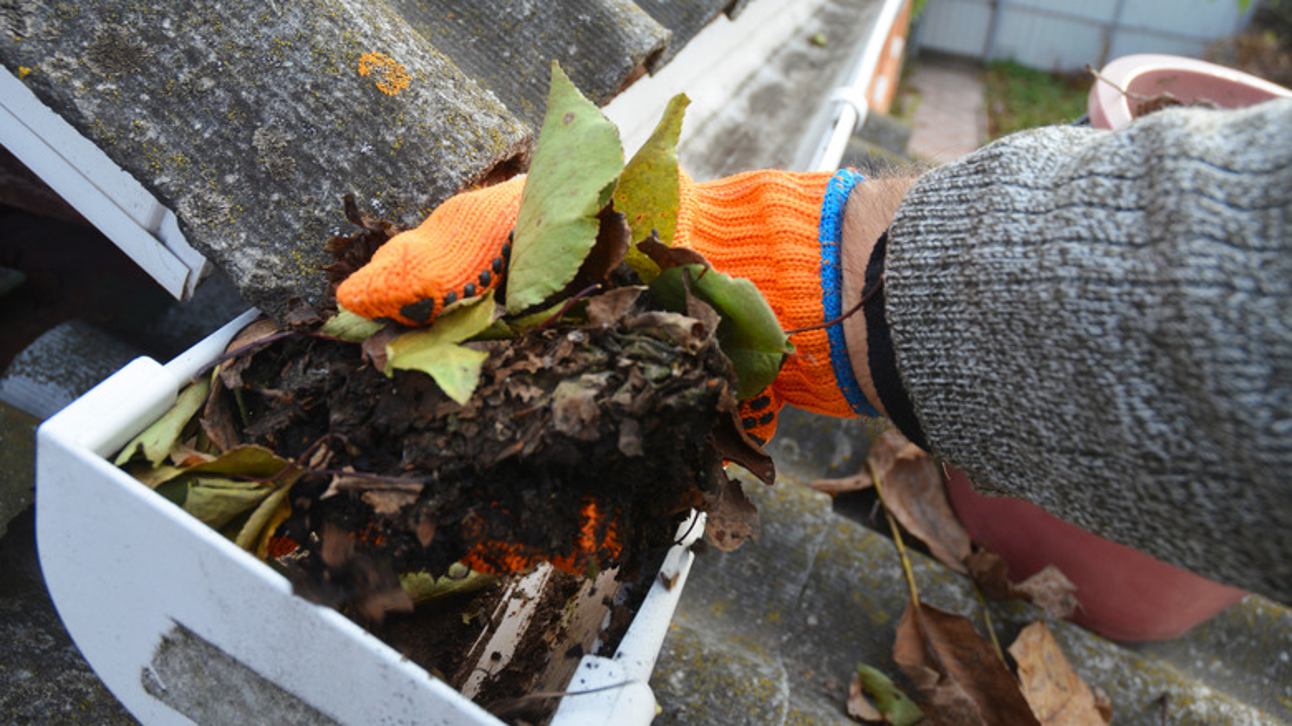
What's the distance to the spot at x=343, y=478 from the camera position? Tell me briefly.
Roughly 30.7 centimeters from the viewpoint.
i need the depth for the green leaf @ x=560, y=194
Tell me briefly.
Looks like 33.1 centimeters.
Which object lies further away from the lens, the orange knitted glove @ x=709, y=221 or the spot at x=530, y=73? Answer in a sentence.
The spot at x=530, y=73 sits farther back.
Give me the depth of the spot at x=153, y=158. Tell me briefly.
Estimated at 35.6 centimeters.
Where along the depth axis is the spot at x=993, y=322, counting from the camera? Answer in a sentence.
The depth is 33.1 centimeters.
What distance separates the green leaf @ x=560, y=194 from the orange knitted glove @ x=709, y=221? Tell me briefly.
Straight line: 9.8 centimeters.
